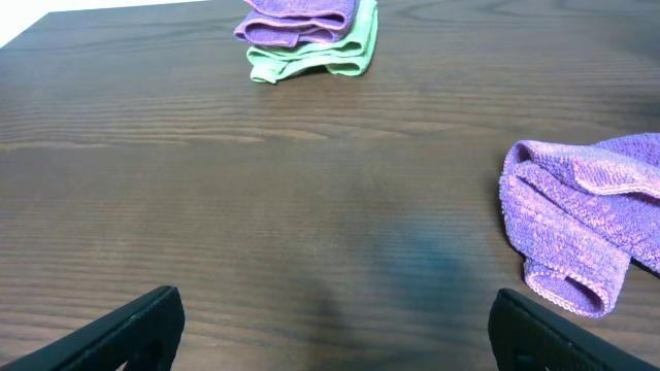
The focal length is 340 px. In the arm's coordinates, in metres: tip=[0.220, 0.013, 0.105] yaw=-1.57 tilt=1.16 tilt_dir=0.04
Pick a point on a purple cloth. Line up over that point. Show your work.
Purple cloth: pixel (581, 190)
Spot straight below the gripper: below the image
Offset right in the image ≈ 0.157 m
Offset up in the image ≈ 0.105 m
Image right, in the arm's axes = (cos(yaw), sin(yaw)) = (cos(-1.57), sin(-1.57)) = (0.001, -1.000)
Image up, in the arm's axes = (-sin(yaw), cos(yaw)) = (1.000, 0.001)
Move = offset right * image right + offset up * image up = 0.157 * (0.001, -1.000) + 0.105 * (1.000, 0.001) = (0.105, -0.157) m
Target = tip + move = (0.220, 0.013) + (0.105, -0.157) = (0.325, -0.144) m
Distance to move = sqrt(0.105^2 + (-0.157)^2) = 0.189 m
Lined up to begin with (within 0.02 m)? 0.189 >= 0.02, so no
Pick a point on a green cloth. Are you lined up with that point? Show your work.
Green cloth: pixel (344, 56)
Spot straight below the gripper: below the image
Offset right in the image ≈ 0.004 m
Offset up in the image ≈ 0.305 m
Image right, in the arm's axes = (cos(yaw), sin(yaw)) = (cos(-1.57), sin(-1.57)) = (0.001, -1.000)
Image up, in the arm's axes = (-sin(yaw), cos(yaw)) = (1.000, 0.001)
Move = offset right * image right + offset up * image up = 0.004 * (0.001, -1.000) + 0.305 * (1.000, 0.001) = (0.305, -0.004) m
Target = tip + move = (0.220, 0.013) + (0.305, -0.004) = (0.525, 0.009) m
Distance to move = sqrt(0.305^2 + (-0.004)^2) = 0.305 m
Lined up (within 0.02 m)? 0.305 >= 0.02, so no
